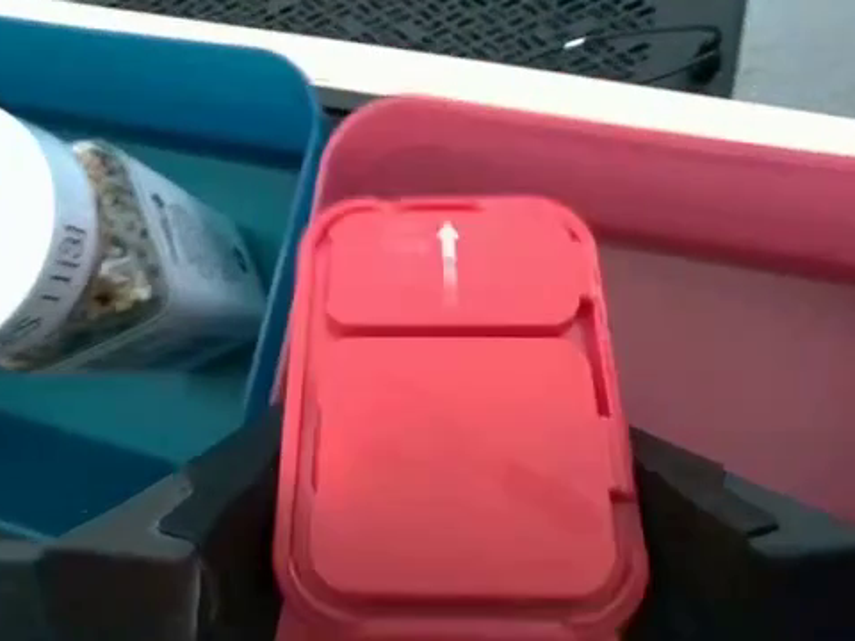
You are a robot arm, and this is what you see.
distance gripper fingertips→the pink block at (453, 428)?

approximately 34 millimeters

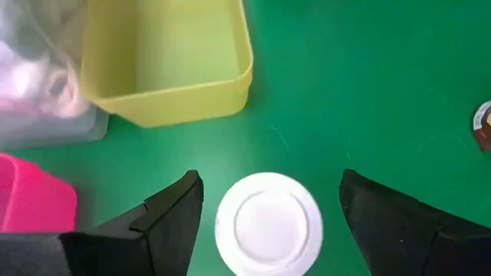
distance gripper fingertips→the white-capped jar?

approximately 21 millimeters

